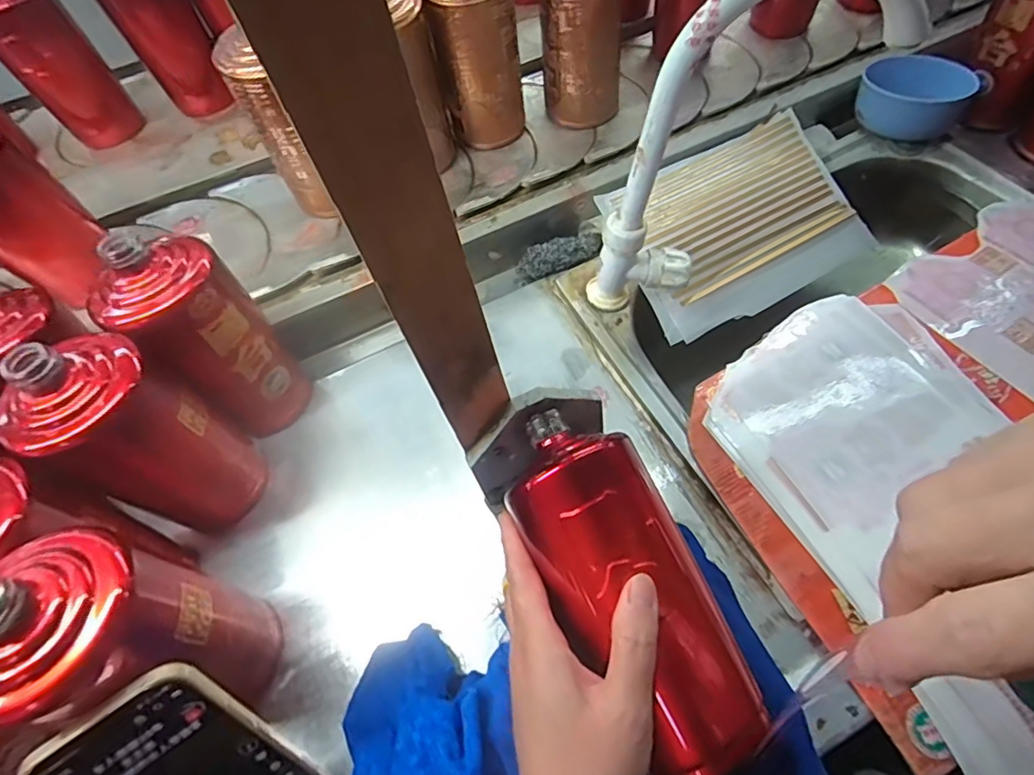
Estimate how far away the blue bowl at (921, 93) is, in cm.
62.9
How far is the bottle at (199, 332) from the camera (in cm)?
44.1
